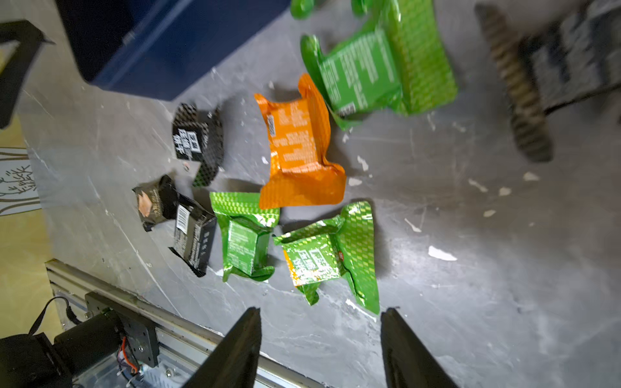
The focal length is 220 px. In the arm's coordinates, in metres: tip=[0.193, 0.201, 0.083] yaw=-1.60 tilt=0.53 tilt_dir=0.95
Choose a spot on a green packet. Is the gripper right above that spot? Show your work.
Green packet: pixel (330, 256)
Spot straight below the gripper: (356, 258)
Error right in the picture ≈ -0.018 m
Error up in the picture ≈ -0.001 m
Picture right, in the arm's axes = (cos(yaw), sin(yaw)) = (cos(-1.60), sin(-1.60)) = (-0.029, -1.000)
Picture up, in the arm's axes = (-sin(yaw), cos(yaw)) = (1.000, -0.029)
Move = error right · picture right + error up · picture up = -0.018 · (-0.029, -1.000) + (-0.001) · (1.000, -0.029) = (0.000, 0.018) m
Goal = tip + move = (0.193, 0.201) + (0.000, 0.018) = (0.193, 0.219) m
Distance to move = √(0.000² + 0.018²) = 0.018 m
Lined up (within 0.02 m)? 0.018 < 0.02, so yes
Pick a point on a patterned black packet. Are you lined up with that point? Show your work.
Patterned black packet: pixel (194, 141)
Spot straight below the gripper: (356, 258)
Error right in the picture ≈ -0.146 m
Error up in the picture ≈ 0.075 m
Picture right, in the arm's axes = (cos(yaw), sin(yaw)) = (cos(-1.60), sin(-1.60)) = (-0.029, -1.000)
Picture up, in the arm's axes = (-sin(yaw), cos(yaw)) = (1.000, -0.029)
Move = error right · picture right + error up · picture up = -0.146 · (-0.029, -1.000) + 0.075 · (1.000, -0.029) = (0.079, 0.144) m
Goal = tip + move = (0.193, 0.201) + (0.079, 0.144) = (0.272, 0.345) m
Distance to move = √(0.079² + 0.144²) = 0.164 m
Lined up (within 0.02 m)? 0.164 ≥ 0.02, so no
